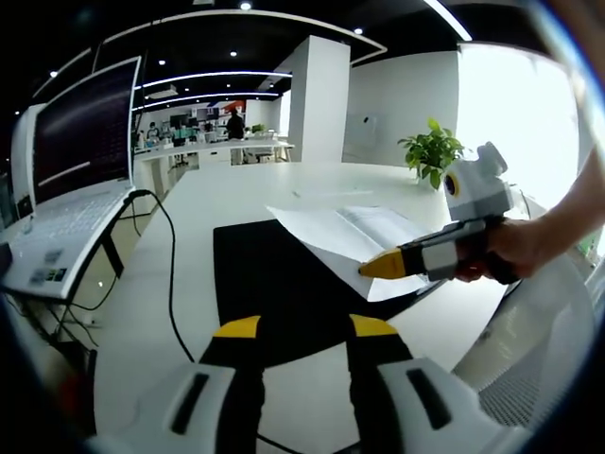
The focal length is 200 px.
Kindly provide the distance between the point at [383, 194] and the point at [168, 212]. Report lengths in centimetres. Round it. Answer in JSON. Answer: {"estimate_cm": 73}
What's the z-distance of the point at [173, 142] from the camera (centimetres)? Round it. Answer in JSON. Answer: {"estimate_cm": 430}
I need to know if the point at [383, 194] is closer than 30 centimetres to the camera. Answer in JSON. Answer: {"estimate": false}
